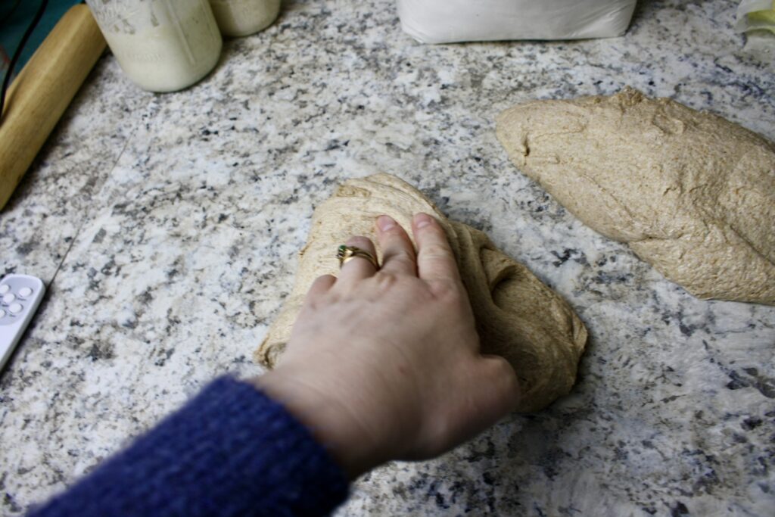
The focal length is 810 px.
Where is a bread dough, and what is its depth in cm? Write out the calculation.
Pixel: (483, 276)
Edge pixels: (314, 222), (581, 350)
Span in pixels = √((581 − 314)² + (350 − 222)²) = 296 px
Physical span ≈ 21.0 cm
Depth = focal length × physical span ÷ span in pixels = 810 × 21.0 ÷ 296 = 57.5 cm
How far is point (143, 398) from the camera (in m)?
0.614
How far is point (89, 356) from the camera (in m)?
0.645
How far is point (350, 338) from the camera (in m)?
0.424
